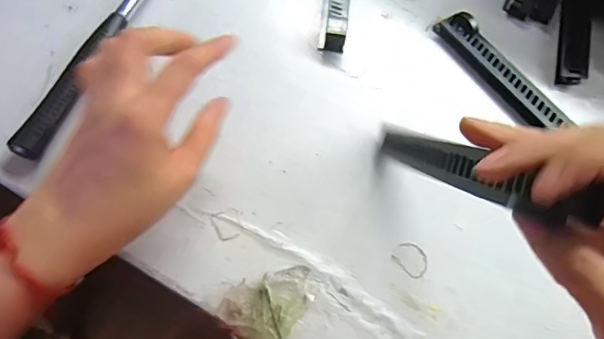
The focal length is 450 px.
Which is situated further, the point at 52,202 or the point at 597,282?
the point at 52,202

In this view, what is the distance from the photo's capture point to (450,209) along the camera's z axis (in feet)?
1.08

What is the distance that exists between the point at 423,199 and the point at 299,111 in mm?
118

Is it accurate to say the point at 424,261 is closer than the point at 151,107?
No

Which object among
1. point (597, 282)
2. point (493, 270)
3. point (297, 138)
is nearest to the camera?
point (597, 282)

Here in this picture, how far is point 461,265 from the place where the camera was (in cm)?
31.2

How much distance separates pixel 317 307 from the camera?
0.977ft

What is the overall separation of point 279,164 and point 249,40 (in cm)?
11.9

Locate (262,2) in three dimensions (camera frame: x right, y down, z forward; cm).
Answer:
(-3.6, -15.6, 41.1)

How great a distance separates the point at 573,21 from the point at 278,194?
0.32 metres

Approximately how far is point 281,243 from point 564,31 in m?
0.32

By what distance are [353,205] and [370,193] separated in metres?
0.02

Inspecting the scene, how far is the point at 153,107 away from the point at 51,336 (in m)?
0.75

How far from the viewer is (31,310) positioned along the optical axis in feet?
0.87

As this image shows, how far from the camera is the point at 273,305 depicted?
0.29 m

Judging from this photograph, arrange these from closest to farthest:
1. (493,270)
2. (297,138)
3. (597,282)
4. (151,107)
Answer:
(597,282) < (151,107) < (493,270) < (297,138)

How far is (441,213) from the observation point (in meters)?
0.33

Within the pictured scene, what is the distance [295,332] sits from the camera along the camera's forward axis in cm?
29.0

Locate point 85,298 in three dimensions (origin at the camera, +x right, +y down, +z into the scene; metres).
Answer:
(-0.439, 0.262, 0.923)

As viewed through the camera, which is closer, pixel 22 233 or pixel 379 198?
pixel 22 233

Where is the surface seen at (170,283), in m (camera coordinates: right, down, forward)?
(-0.087, 0.075, 0.299)

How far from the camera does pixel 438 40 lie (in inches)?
15.51

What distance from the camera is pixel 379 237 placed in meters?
0.32
